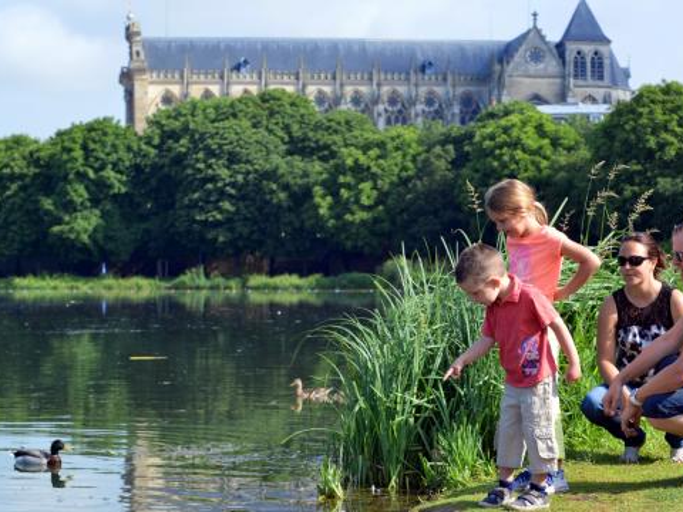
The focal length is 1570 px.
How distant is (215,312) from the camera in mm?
45451

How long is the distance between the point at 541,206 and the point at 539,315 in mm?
775

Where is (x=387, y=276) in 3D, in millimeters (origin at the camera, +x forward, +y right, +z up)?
(59318, 1752, -782)

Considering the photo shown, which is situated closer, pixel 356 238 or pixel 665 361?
pixel 665 361

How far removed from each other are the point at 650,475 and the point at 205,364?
644 inches

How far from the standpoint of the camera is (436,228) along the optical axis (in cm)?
6754

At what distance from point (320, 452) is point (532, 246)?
5.26 metres

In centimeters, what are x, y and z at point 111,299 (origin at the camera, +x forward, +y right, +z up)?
(6037, -882, -167)

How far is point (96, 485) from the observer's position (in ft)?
40.0

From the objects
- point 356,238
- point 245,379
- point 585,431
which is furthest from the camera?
point 356,238

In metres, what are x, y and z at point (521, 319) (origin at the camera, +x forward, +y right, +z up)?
(8.15, 0.94, -0.33)

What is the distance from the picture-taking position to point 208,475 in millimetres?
12296

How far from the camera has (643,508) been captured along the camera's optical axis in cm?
785

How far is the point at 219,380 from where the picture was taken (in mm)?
21675

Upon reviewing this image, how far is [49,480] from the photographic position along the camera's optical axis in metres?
12.4

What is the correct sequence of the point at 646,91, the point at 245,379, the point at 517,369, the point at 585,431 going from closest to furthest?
the point at 517,369 → the point at 585,431 → the point at 245,379 → the point at 646,91

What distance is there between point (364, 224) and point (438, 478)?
61776mm

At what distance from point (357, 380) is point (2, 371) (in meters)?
13.3

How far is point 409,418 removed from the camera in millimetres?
10507

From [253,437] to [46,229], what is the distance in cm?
6666

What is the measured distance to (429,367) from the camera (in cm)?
1063

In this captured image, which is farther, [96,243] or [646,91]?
[96,243]

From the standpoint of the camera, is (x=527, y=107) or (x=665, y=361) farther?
(x=527, y=107)
